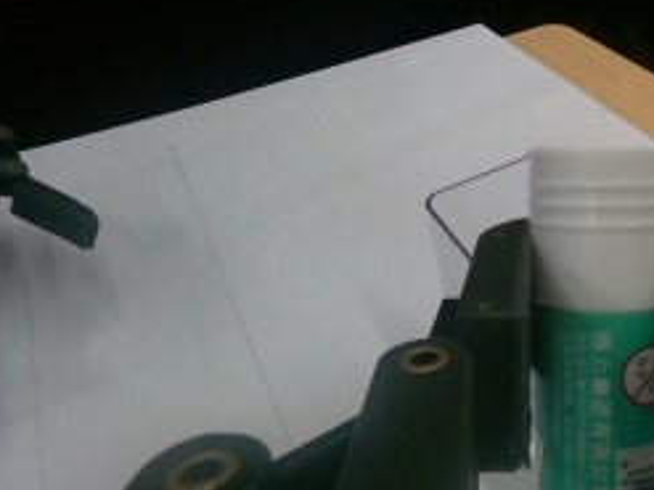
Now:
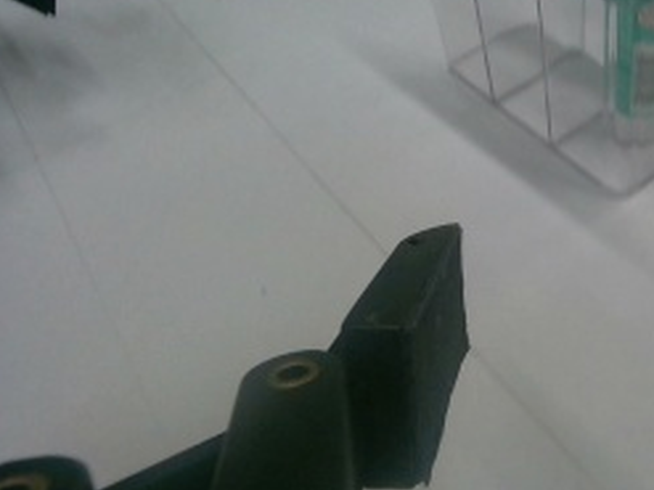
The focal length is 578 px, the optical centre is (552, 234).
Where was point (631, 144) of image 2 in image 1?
out of view
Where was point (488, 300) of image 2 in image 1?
out of view
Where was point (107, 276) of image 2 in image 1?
out of view
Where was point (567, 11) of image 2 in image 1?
hidden
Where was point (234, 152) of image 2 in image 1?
[230, 430]
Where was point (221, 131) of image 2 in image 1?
[223, 398]
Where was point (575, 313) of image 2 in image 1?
out of view
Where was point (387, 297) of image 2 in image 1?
on the gripper
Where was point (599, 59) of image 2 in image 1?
hidden
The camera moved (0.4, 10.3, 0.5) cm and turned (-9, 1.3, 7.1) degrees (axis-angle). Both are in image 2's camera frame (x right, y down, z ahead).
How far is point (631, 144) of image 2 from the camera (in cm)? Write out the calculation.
Same point in image 1: out of view, so can't triangulate
Estimated depth: about 22.0 cm
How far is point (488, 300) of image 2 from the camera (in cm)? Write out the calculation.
Same point in image 1: out of view, so can't triangulate
Estimated depth: about 20.7 cm
